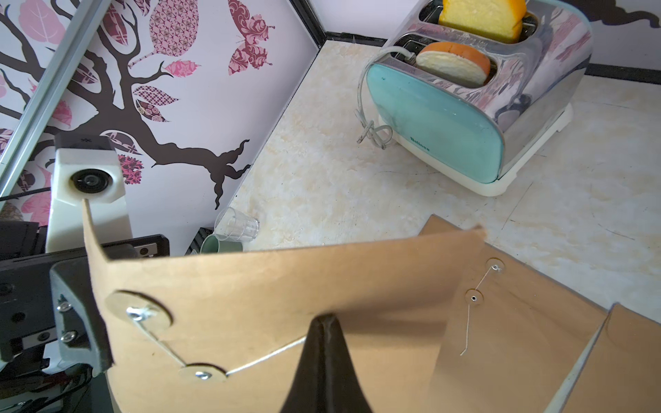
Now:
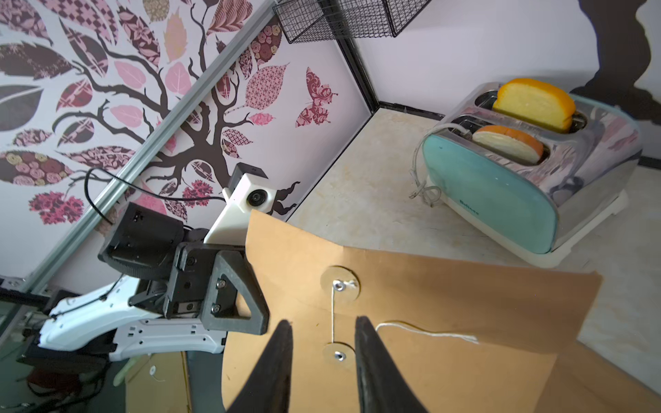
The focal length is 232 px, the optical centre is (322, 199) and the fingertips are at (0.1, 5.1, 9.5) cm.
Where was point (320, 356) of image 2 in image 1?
[182, 379]
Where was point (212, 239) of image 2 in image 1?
[53, 246]
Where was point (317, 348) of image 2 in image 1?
[174, 373]
